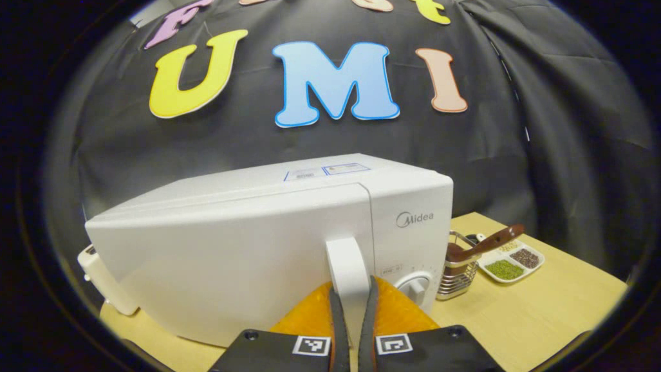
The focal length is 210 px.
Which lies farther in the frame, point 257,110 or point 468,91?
point 468,91

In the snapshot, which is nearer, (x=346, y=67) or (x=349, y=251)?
(x=349, y=251)

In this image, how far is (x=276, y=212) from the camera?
0.433 feet

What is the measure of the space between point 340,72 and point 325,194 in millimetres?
541

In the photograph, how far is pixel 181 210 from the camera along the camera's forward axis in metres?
0.136

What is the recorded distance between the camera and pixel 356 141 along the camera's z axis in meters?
0.563

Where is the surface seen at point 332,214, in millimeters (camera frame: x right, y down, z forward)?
(1, 22, 136)

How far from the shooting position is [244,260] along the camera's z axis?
135 mm

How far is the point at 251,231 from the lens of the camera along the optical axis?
13.1 cm

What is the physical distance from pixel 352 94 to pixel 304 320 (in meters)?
0.599

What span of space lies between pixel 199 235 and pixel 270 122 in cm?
45.4

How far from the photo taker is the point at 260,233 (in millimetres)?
133

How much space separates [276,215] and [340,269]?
0.187 ft

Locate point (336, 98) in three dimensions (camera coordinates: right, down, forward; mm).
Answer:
(13, -279, 533)

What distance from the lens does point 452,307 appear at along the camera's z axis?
252 millimetres

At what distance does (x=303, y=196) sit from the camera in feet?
0.458

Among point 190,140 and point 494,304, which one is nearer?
point 494,304
